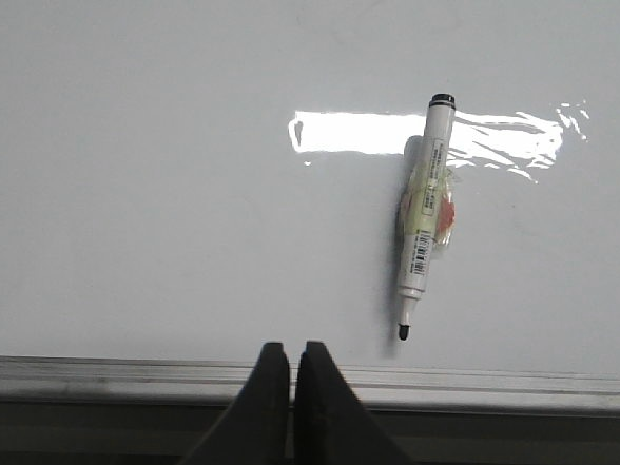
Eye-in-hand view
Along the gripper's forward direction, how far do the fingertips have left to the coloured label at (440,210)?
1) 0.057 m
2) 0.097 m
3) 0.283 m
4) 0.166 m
4
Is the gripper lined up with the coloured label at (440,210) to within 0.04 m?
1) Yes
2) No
2
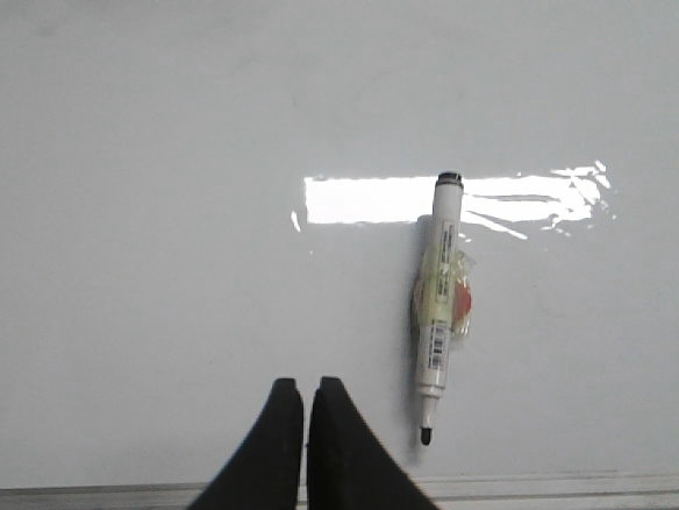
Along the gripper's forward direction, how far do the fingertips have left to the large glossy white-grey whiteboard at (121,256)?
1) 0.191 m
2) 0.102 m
1
